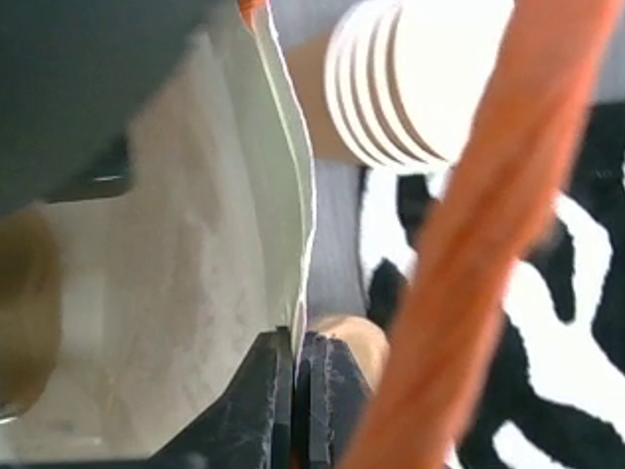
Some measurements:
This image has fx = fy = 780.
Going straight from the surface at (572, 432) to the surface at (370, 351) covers 13.3 cm.
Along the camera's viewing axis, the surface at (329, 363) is 12.2 cm out.
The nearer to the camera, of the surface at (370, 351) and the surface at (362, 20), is the surface at (362, 20).
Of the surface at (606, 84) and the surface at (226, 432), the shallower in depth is the surface at (226, 432).
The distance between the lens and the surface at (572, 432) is 45.4 cm.
